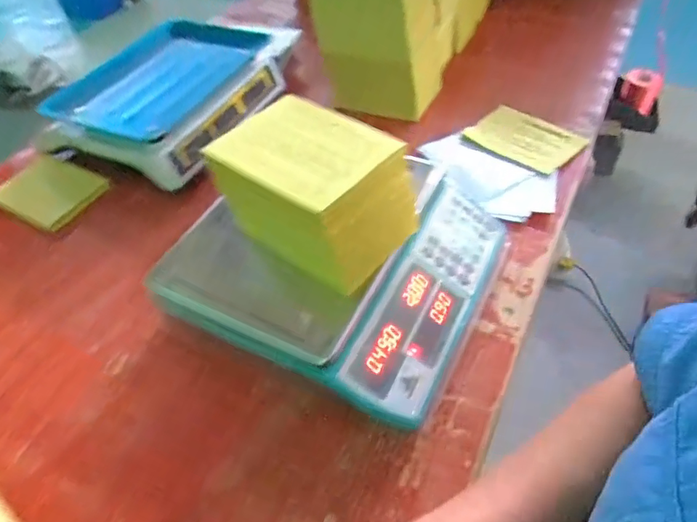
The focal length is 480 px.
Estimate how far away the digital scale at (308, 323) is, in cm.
54.8
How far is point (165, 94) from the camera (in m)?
0.756
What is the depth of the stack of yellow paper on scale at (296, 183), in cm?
49.7
